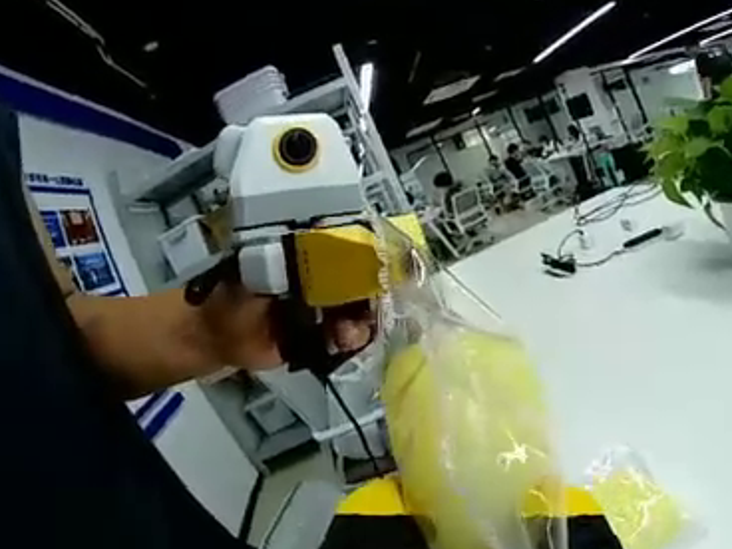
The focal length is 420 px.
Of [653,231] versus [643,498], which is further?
[653,231]

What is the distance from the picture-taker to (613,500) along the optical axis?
10.11 inches

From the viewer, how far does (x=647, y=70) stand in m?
4.275

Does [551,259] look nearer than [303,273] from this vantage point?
No

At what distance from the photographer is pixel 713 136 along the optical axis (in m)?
0.426

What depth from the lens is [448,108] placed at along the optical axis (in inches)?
217.98

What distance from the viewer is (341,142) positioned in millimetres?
233

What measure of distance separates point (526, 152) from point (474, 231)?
4.686 feet

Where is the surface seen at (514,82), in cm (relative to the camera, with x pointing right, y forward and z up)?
(196.1, 524.9, 276.9)

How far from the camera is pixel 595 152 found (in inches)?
184.82

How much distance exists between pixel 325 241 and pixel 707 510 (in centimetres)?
35.4

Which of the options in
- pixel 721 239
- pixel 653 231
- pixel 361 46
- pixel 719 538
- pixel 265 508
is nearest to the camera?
pixel 719 538

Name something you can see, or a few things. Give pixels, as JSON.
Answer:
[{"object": "yellow block", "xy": [466, 458]}]

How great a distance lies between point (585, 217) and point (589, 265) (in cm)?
53.1

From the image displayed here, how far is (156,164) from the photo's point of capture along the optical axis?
9.762 ft

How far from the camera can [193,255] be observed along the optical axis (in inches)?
89.44

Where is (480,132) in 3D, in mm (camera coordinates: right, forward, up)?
(1527, 5496, 2016)

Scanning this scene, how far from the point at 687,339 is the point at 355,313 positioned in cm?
48.7
